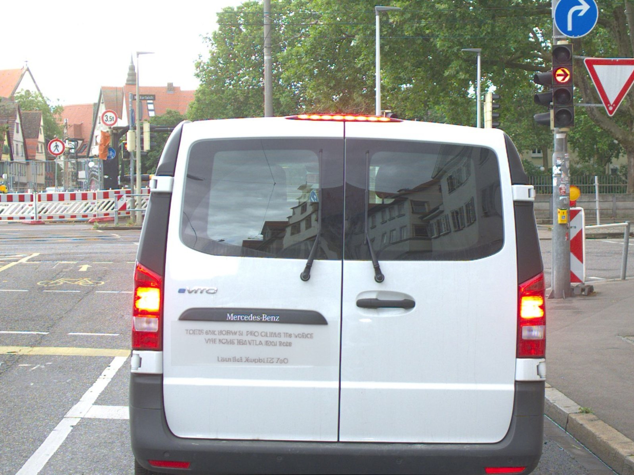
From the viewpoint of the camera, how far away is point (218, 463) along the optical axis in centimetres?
556

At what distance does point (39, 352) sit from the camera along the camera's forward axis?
487 inches

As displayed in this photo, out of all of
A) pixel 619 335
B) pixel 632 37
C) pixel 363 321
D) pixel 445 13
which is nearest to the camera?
pixel 363 321

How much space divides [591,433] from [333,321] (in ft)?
11.1

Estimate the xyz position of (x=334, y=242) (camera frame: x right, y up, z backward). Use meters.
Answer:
(0.07, -0.02, -5.70)

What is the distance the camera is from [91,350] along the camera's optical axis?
12635mm

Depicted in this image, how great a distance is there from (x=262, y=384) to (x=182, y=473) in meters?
0.49

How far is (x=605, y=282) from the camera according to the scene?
2171 cm

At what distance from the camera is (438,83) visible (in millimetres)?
51568

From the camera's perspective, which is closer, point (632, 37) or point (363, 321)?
point (363, 321)

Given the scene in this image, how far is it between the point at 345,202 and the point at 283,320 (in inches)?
22.0

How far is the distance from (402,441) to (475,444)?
30 centimetres

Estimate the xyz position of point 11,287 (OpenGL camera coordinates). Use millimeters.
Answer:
(-4261, -690, -18932)

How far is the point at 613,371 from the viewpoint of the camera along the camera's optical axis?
1121 centimetres

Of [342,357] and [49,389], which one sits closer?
[342,357]

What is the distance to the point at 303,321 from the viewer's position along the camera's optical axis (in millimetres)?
5673

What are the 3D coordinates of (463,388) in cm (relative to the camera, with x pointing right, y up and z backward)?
(62, -63, -573)

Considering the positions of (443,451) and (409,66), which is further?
(409,66)

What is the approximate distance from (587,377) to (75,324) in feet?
20.3

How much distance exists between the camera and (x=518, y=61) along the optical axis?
49.3m

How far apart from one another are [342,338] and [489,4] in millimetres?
37369

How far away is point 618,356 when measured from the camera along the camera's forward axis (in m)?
12.2

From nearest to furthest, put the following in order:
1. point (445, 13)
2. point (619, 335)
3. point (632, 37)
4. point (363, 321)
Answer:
point (363, 321)
point (619, 335)
point (445, 13)
point (632, 37)
